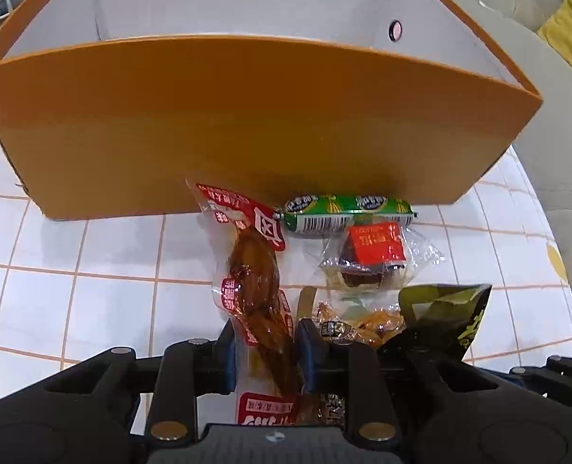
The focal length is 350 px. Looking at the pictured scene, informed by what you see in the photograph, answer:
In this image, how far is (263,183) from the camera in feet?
0.637

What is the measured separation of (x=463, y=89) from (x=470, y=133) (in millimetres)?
39

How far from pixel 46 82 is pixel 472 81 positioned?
19.0 cm

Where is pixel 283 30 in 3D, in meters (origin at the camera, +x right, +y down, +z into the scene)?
(-0.001, -0.207, 0.321)

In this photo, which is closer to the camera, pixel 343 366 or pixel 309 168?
pixel 343 366

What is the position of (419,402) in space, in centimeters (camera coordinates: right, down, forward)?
(3.2, 4.0, 7.4)

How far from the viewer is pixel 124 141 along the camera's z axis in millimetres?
145

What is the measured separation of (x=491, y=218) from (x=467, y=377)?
23.1 cm

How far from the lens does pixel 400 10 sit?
0.289m

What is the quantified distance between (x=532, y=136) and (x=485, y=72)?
25.6cm

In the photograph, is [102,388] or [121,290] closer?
[102,388]

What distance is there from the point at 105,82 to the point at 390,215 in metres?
0.171

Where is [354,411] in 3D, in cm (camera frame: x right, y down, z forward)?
(1.5, 3.8, 6.7)

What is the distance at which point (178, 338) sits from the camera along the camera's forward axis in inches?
6.74

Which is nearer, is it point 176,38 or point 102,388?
point 102,388

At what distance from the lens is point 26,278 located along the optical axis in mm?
164

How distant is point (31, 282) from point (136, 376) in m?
0.132

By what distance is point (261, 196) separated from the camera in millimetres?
204

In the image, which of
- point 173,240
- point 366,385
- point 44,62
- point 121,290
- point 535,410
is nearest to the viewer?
point 535,410

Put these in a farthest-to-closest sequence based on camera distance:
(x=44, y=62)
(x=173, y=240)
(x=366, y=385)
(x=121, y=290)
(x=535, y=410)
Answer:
(x=173, y=240), (x=121, y=290), (x=44, y=62), (x=366, y=385), (x=535, y=410)

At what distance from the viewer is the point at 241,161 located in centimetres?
17.5

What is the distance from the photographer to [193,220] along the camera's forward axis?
20.6 centimetres

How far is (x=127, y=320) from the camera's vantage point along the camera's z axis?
16.9cm
